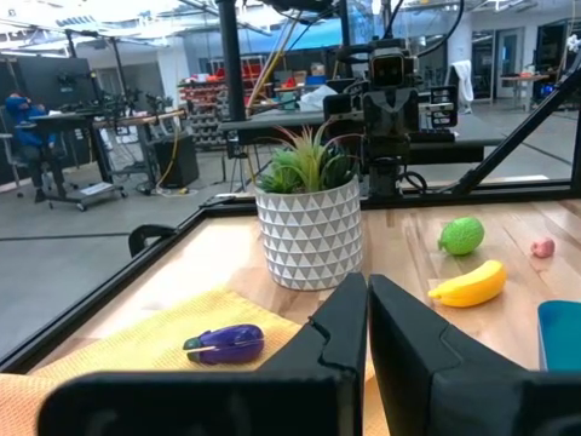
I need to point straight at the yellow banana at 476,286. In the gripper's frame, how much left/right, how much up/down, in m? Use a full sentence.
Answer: The gripper should go 0.123 m to the right and 0.123 m down.
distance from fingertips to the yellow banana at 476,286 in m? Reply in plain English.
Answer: Distance from the fingertips to the yellow banana at 476,286: 0.283 m.
